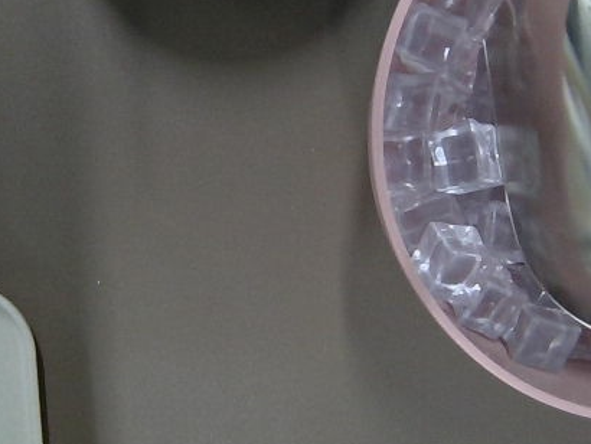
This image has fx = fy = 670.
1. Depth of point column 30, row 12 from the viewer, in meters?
0.295 m
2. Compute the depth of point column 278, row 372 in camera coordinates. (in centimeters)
31.4 cm
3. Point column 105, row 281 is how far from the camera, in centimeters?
30.3 cm
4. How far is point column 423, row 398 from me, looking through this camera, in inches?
12.7 in
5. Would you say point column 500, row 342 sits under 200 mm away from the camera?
no
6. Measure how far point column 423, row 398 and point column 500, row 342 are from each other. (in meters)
0.082 m
